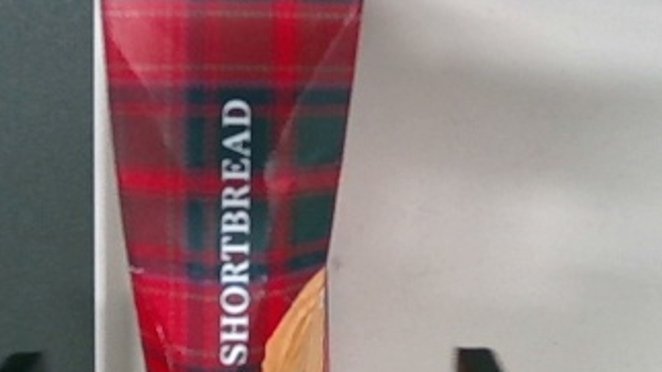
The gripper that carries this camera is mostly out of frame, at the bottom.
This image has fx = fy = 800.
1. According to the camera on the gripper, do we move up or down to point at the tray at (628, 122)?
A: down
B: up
B
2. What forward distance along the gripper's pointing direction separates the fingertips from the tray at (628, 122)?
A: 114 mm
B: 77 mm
B
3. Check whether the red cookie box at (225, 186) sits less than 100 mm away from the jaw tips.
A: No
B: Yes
B
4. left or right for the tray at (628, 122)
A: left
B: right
B
